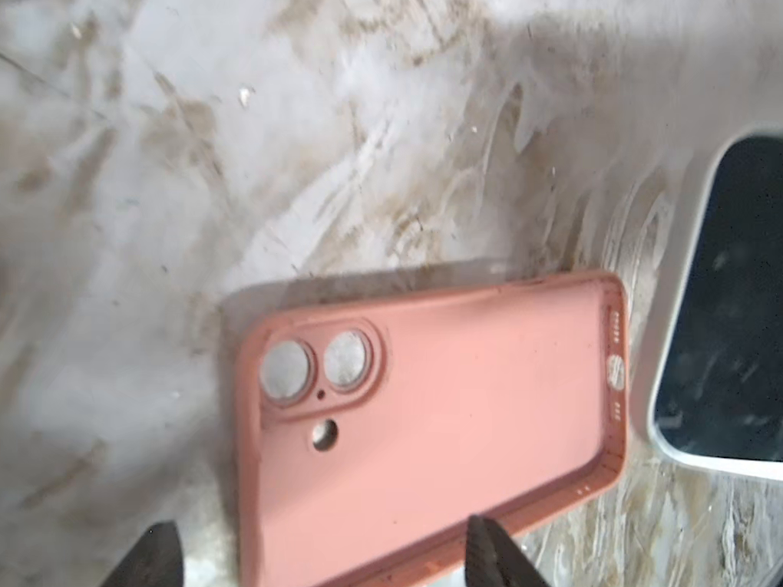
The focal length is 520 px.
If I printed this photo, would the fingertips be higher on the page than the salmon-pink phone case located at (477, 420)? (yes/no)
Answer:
No.
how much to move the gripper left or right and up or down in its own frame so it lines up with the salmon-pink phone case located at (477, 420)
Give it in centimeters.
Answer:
The sideways and vertical offset from the gripper's axis to the salmon-pink phone case located at (477, 420) is 4.8 cm to the right and 2.6 cm down.
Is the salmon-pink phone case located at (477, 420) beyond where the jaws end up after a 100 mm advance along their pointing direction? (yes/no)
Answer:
No.
